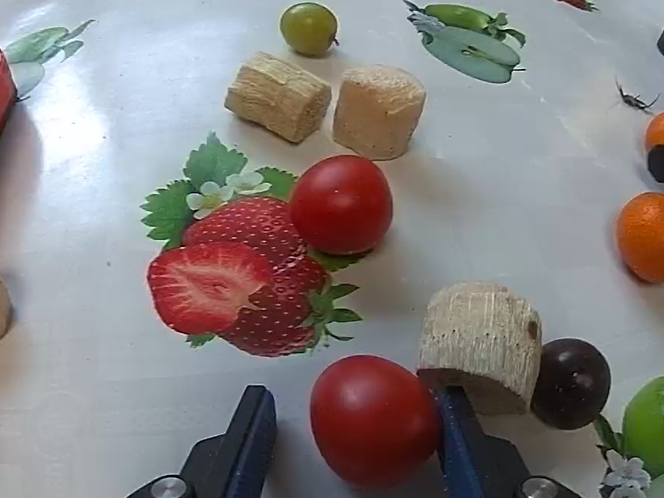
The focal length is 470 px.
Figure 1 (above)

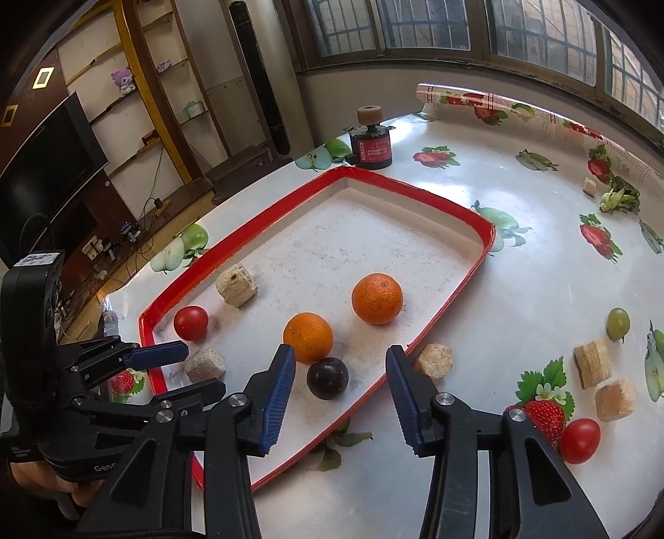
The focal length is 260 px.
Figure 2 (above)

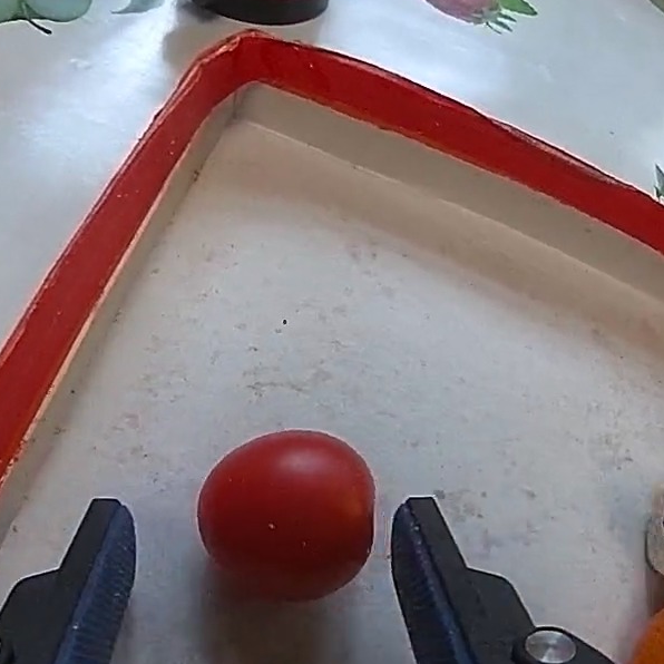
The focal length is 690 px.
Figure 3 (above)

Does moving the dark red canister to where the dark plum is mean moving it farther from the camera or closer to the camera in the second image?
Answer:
Closer.
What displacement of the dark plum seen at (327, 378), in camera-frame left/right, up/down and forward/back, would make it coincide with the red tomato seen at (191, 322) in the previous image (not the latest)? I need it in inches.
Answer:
4.6 inches left, then 0.9 inches up, then 1.7 inches forward.
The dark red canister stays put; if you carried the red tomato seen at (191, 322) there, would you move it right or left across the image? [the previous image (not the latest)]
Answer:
Right.
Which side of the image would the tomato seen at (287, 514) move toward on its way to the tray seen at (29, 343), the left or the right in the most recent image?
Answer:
Left.
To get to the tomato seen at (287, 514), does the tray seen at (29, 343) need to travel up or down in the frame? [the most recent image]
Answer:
Down.
